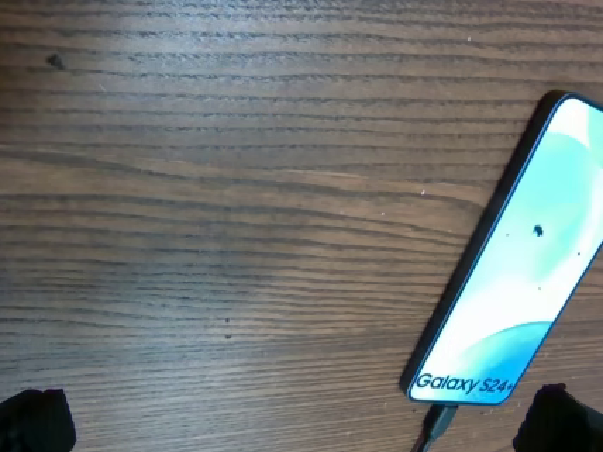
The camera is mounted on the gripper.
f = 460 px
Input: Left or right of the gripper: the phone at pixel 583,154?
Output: right
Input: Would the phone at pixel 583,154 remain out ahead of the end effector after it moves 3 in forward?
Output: yes
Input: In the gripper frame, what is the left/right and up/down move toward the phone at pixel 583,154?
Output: right: 5.3 in, up: 1.0 in
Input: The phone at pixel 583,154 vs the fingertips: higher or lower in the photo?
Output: higher
